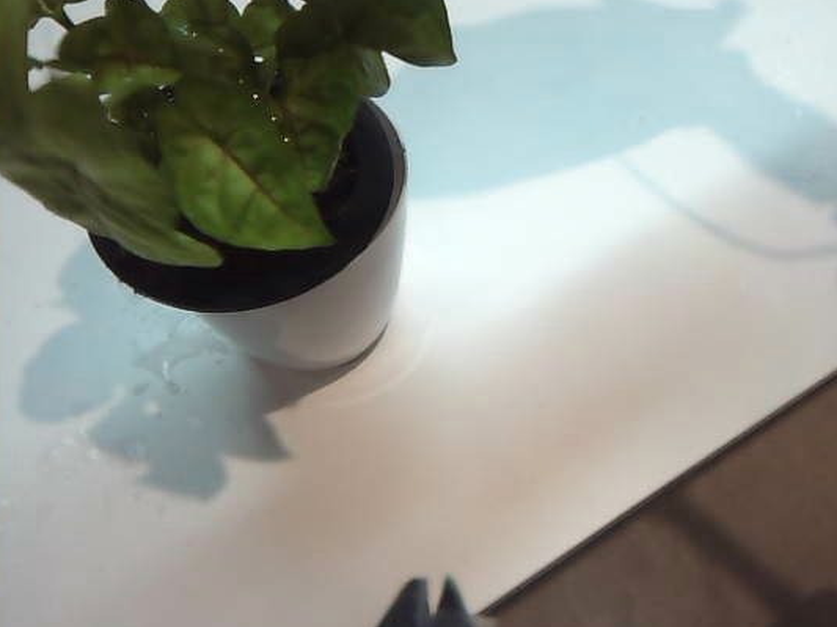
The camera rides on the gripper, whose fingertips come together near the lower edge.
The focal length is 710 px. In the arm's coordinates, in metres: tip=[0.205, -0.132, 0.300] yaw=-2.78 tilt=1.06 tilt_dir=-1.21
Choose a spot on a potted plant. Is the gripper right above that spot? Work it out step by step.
Potted plant: pixel (253, 179)
Going straight down, the gripper lands: below the picture
Offset right in the picture ≈ -0.076 m
Offset up in the picture ≈ 0.147 m
Picture right, in the arm's axes = (cos(yaw), sin(yaw)) = (cos(-2.78), sin(-2.78)) = (-0.935, -0.354)
Picture up, in the arm's axes = (-sin(yaw), cos(yaw)) = (0.354, -0.935)
Move = offset right * picture right + offset up * picture up = -0.076 * (-0.935, -0.354) + 0.147 * (0.354, -0.935) = (0.123, -0.111) m
New position = tip + move = (0.205, -0.132) + (0.123, -0.111) = (0.328, -0.243) m
Distance to move = sqrt(0.123^2 + (-0.111)^2) = 0.166 m
Lined up (within 0.02 m)? 0.166 >= 0.02, so no
